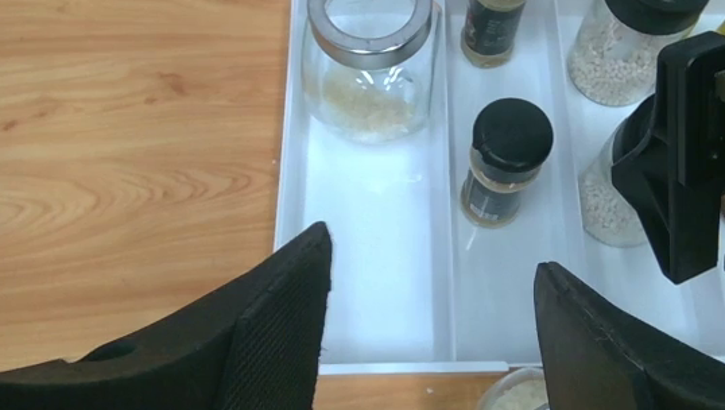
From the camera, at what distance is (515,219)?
379 mm

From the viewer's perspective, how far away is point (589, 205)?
0.363 metres

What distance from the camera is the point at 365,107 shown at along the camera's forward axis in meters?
0.342

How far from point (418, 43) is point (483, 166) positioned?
0.080 meters

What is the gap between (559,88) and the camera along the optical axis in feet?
1.334

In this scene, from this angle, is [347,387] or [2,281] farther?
[2,281]

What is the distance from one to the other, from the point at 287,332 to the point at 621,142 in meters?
0.237

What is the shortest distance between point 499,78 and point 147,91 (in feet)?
0.832

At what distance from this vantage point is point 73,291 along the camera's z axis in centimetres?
39.1

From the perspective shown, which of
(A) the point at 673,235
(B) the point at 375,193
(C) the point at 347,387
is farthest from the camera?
(B) the point at 375,193

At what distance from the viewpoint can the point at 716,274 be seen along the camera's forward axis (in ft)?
1.132

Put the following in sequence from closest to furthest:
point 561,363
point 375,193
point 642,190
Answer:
point 561,363, point 642,190, point 375,193

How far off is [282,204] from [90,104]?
0.179m

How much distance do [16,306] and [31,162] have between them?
99 mm

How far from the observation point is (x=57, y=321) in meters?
0.385

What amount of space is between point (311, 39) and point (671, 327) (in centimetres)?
28.1

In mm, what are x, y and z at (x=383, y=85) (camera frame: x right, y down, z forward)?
(13, -68, 330)

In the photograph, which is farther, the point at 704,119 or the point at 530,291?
the point at 530,291

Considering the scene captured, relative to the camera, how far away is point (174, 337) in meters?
0.084

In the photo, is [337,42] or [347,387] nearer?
[337,42]

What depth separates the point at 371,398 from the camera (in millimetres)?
353

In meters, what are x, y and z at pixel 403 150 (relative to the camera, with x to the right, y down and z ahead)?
(0.030, -0.038, 0.404)

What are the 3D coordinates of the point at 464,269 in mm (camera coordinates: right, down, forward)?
(67, 41, 372)
